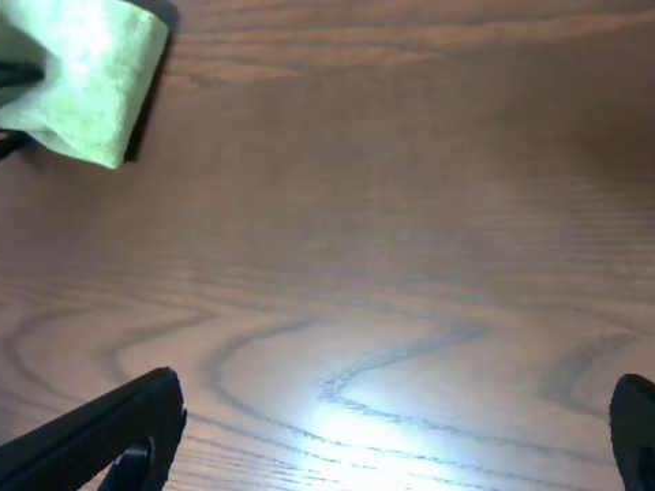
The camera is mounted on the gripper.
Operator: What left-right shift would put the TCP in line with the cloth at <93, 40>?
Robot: left: 23.9 cm
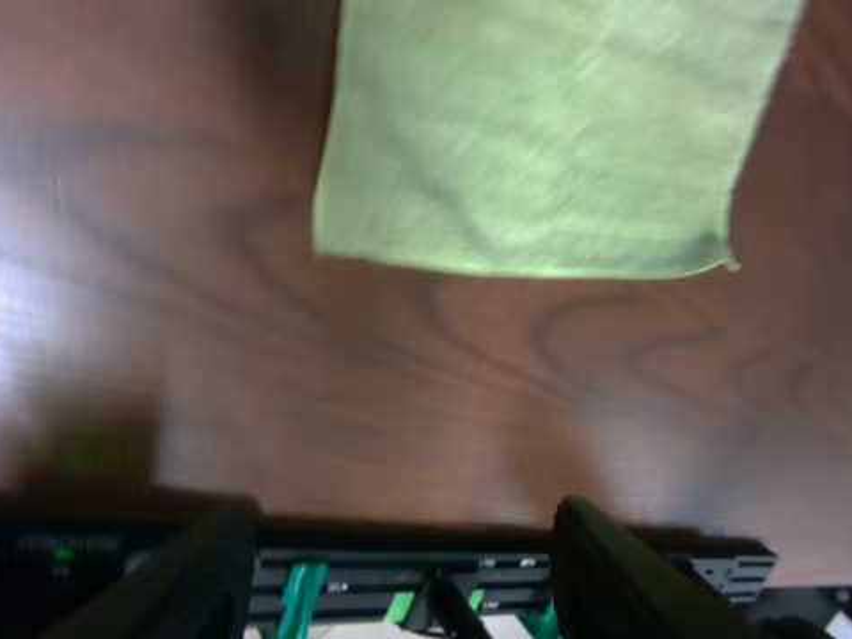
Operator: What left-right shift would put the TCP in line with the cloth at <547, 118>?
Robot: right: 8.9 cm
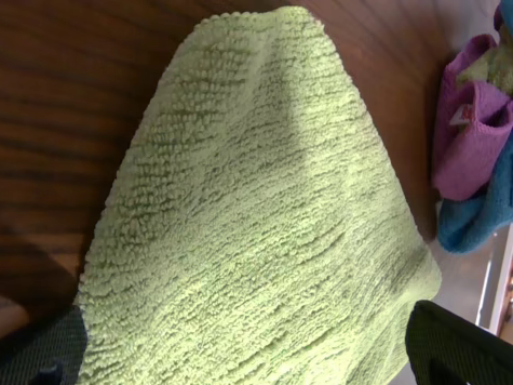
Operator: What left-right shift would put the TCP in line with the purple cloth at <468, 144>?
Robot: right: 16.5 cm
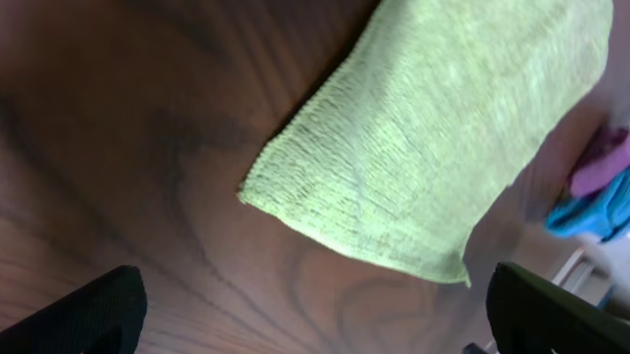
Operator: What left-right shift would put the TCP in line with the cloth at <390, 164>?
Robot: right: 5.2 cm
